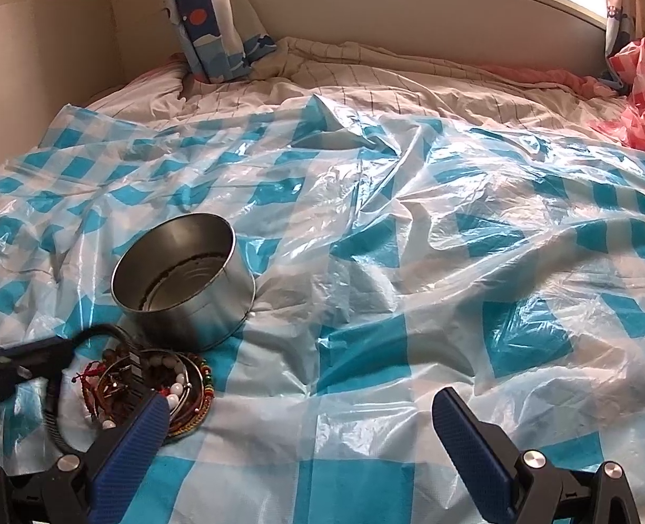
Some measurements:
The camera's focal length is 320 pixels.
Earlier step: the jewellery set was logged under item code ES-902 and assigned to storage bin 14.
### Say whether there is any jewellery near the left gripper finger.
Yes, there is a pile of bracelets and beads by the left gripper finger.

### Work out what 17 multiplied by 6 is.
17 multiplied by 6 is 102.

### I need the actual distance from the point at (234, 339) to the blue checked plastic sheet at pixel (405, 320), not the on-screen one. (in metres) Digits only.
0.112

### Looking at this photo, is the point at (234, 339) farther from the camera than the point at (526, 442)? (Y/N)
Y.

### The blue checked plastic sheet at pixel (405, 320) — depth in metres? Digits only.
0.188

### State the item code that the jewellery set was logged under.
The jewellery set was logged under item code ES-902.

### How far does the point at (210, 175) lie from the point of view of this shot in metres? Digits only.
0.414

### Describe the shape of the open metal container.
A short, open cylinder.

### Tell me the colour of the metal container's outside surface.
The container is silver.

